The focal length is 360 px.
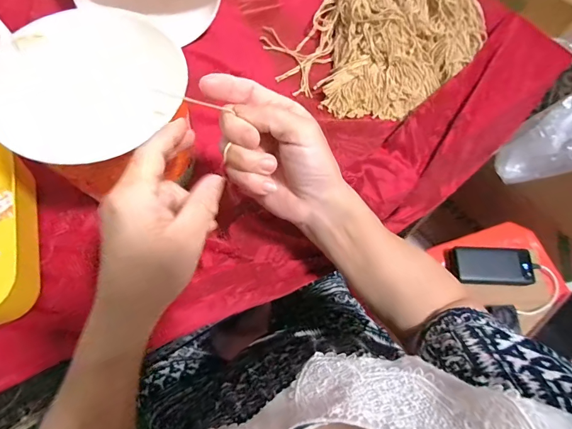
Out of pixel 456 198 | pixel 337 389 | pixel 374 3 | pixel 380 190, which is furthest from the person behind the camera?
pixel 456 198

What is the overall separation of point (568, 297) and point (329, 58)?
69.2 cm

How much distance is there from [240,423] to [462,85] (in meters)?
0.456

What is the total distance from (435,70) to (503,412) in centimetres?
40.2

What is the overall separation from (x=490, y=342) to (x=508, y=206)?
0.754 meters

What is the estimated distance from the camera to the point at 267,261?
37.3 centimetres

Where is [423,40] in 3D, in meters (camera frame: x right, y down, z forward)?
(0.173, -0.219, 0.452)

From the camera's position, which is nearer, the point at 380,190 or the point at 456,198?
the point at 380,190

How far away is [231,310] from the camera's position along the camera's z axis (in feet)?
1.199

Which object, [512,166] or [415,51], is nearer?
[415,51]

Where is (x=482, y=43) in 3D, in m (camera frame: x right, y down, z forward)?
(0.257, -0.224, 0.470)

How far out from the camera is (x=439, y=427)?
0.758 ft

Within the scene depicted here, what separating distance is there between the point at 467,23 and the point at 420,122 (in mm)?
165

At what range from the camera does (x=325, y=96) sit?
18.32 inches

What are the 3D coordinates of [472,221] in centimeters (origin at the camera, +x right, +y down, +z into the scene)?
(53.4, 2.1, 102.7)

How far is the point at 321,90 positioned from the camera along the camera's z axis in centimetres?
46.7

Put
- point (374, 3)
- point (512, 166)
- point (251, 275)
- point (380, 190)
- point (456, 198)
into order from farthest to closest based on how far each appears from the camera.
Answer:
point (456, 198) > point (512, 166) > point (374, 3) > point (380, 190) > point (251, 275)

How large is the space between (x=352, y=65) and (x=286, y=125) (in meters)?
0.250

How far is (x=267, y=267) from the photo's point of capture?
14.68 inches

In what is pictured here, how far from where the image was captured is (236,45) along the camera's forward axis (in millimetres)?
501

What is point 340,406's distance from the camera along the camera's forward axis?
0.266m

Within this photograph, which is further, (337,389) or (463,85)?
(463,85)

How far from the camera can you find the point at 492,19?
52.4 centimetres
